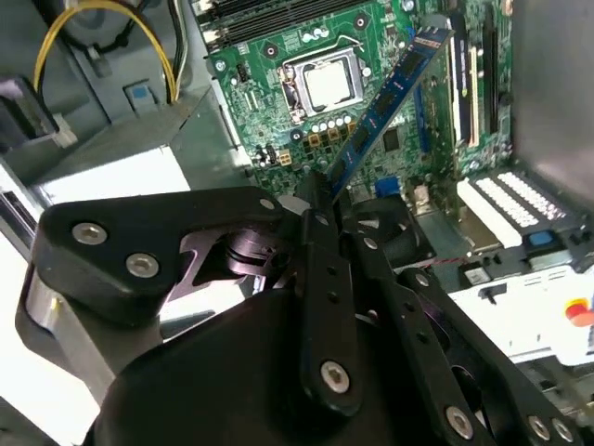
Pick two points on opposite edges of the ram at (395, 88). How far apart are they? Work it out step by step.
Physical size: about 7.2 cm
Edges: (331, 182), (437, 28)
Size in pixels = sqrt((437 - 331)^2 + (182 - 28)^2) = 187 px
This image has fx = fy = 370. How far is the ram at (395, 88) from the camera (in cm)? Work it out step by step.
Distance from the camera = focal length * physical size / size in pixels = 370 * 7.2 / 187 = 14.2 cm
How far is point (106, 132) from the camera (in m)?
0.283
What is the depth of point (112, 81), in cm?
31.4
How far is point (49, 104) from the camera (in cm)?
25.0
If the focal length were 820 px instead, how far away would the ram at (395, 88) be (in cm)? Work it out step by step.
Distance from the camera = focal length * physical size / size in pixels = 820 * 7.2 / 187 = 31.6 cm
